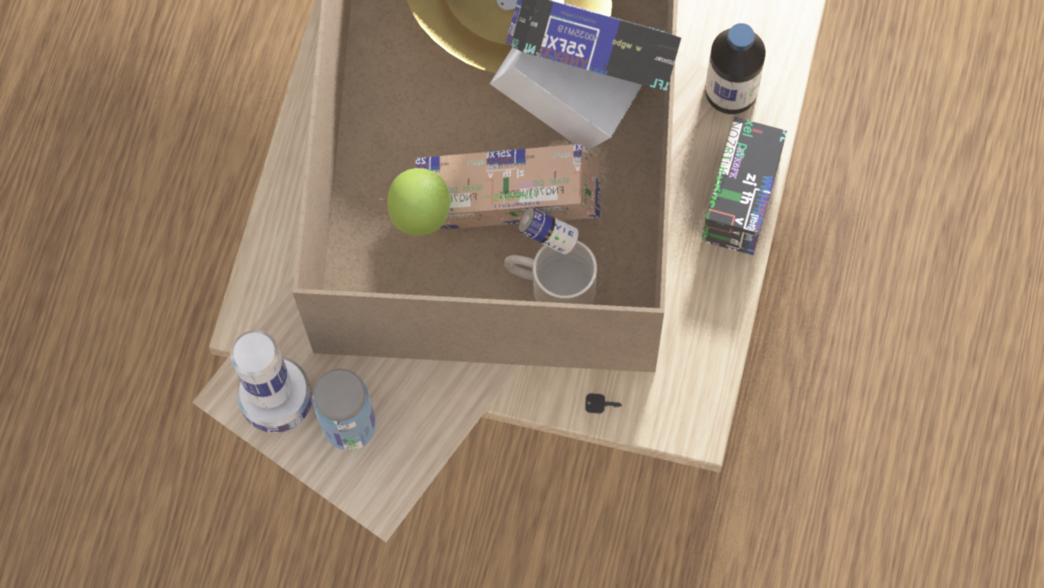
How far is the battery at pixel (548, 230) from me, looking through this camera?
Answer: 2.51 m
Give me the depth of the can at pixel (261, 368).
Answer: 2.42 m
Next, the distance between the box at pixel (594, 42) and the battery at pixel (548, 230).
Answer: 0.23 m
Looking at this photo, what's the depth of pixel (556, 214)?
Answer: 2.56 m
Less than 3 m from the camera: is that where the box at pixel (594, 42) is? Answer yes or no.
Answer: yes
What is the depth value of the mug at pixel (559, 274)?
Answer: 2.62 m
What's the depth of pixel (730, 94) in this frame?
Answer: 2.63 m
